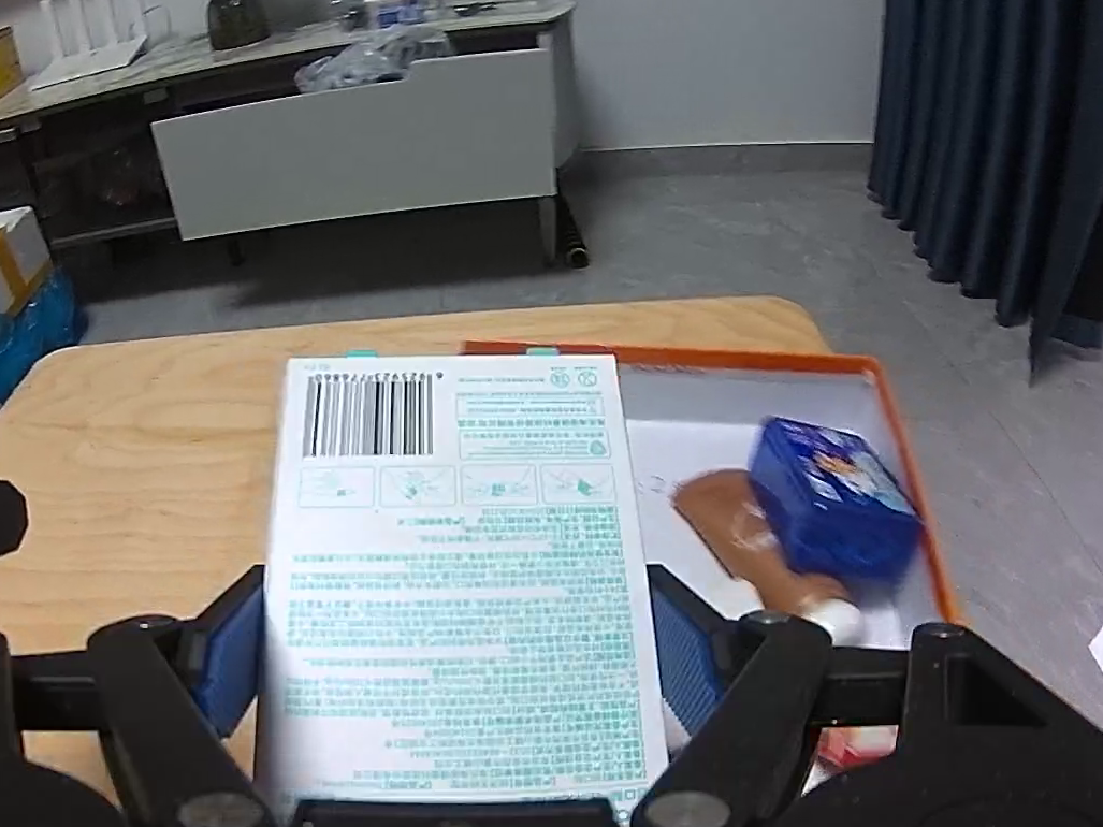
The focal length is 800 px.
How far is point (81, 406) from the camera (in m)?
0.527
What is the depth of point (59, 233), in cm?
134.5
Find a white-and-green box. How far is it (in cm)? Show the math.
Pixel: (454, 583)
Edge pixels: (264, 583), (647, 586)
Span in pixels = sqrt((647 - 264)^2 + (586 - 583)^2) = 383 px
Actual span: about 5.6 cm
Distance from the camera = focal length * actual span / span in pixels = 800 * 5.6 / 383 = 11.7 cm
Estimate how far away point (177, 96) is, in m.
1.218
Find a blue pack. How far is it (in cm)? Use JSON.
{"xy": [836, 508], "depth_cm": 29.7}
